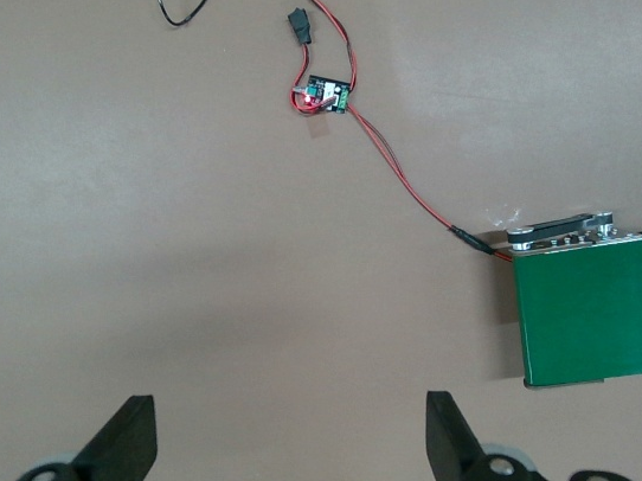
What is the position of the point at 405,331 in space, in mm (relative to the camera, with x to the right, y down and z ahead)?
(106, 114, 578)

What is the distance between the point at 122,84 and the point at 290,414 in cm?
46.7

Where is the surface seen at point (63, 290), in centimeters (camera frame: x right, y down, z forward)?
(-33.9, 6.6, 60.2)

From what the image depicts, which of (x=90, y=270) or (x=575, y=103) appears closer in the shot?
(x=575, y=103)

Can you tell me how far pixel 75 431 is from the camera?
636 mm

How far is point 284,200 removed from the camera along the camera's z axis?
561 millimetres

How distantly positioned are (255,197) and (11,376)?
0.423m

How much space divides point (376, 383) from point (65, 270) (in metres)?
0.429

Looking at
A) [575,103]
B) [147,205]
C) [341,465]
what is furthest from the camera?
[341,465]

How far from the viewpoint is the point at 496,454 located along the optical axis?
114 mm

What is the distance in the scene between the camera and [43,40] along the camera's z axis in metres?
0.549

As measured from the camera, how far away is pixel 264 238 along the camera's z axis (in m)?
0.571

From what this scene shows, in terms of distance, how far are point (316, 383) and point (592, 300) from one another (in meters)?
0.338

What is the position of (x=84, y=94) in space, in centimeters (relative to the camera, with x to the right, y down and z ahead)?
(-29.0, -17.9, 55.6)

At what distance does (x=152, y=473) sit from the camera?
2.093 ft

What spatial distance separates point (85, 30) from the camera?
54.3 cm

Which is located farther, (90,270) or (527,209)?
(90,270)

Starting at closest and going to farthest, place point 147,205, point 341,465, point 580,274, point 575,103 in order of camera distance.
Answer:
point 580,274
point 575,103
point 147,205
point 341,465

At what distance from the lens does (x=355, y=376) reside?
59.3 centimetres

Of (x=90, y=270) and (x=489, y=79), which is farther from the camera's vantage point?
(x=90, y=270)

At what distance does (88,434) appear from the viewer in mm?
635

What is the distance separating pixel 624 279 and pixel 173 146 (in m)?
0.531

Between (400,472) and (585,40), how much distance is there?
1.886 ft
